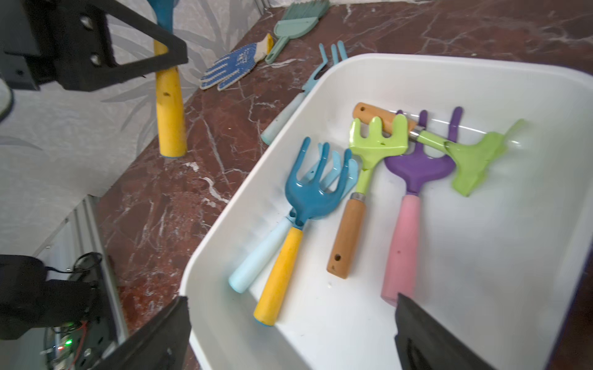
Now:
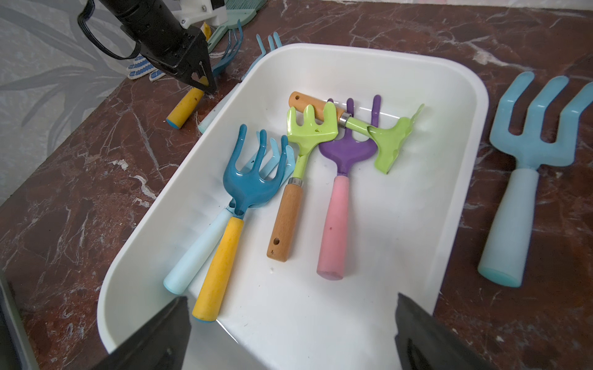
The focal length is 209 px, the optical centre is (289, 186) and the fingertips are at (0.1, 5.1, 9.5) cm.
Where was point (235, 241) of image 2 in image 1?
[294, 250]
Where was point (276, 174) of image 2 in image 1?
[337, 187]
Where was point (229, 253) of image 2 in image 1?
[289, 262]
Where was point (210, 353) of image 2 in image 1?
[269, 356]
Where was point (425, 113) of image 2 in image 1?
[524, 129]
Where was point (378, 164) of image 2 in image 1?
[456, 184]
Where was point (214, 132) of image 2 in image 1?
[280, 144]
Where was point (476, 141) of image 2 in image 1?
out of view
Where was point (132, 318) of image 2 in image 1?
[203, 309]
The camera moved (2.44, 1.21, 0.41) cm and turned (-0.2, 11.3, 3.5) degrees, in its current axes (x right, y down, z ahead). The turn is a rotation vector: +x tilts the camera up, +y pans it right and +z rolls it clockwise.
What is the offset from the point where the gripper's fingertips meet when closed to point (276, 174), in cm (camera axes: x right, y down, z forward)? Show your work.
Same point in image 1: (337, 187)
Lens distortion: small
With the camera's turn undone = (337, 187) rotated by (0.2, -11.3, -3.5) degrees = (295, 185)
Parallax in x = 295 - 276 = 19 px
Pixels from centre = 295 - 289 = 6 px
Depth = (focal length × move right - pixels from centre × move ahead) / parallax = (209 × 2.44 - 6 × 0.41) / 19 = (509.96 - 2.46) / 19 = 507.5 / 19 = 26.7 cm
Right of the camera = (x - centre x) × depth / focal length = (276 - 289) × 26.7 / 209 = -1.7 cm
Down from the camera = (y - centre y) × depth / focal length = (174 - 186) × 26.7 / 209 = -1.5 cm
Offset = (right, down, depth) - fingertips = (-1.7, -1.5, 26.7) - (0.1, 5.1, 9.5) = (-1.8, -6.6, 17.2) cm
Between the fingers? no
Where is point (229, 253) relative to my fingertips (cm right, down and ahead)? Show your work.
Same point in image 1: (289, 262)
Lens distortion: small
With the camera's turn undone = (289, 262) rotated by (0.2, -11.3, -3.5) degrees = (252, 264)
Parallax in x = 252 - 229 = 23 px
Pixels from centre = 252 - 289 = -37 px
Depth = (focal length × move right - pixels from centre × move ahead) / parallax = (209 × 2.44 - (-37) × 0.41) / 23 = (509.96 - (-15.17)) / 23 = 525.13 / 23 = 22.8 cm
Right of the camera ≈ -6.6 cm
Down from the camera ≈ 6.8 cm
Offset = (right, down, depth) - fingertips = (-6.6, 6.8, 22.8) - (0.1, 5.1, 9.5) = (-6.7, 1.7, 13.3) cm
Between the fingers? no
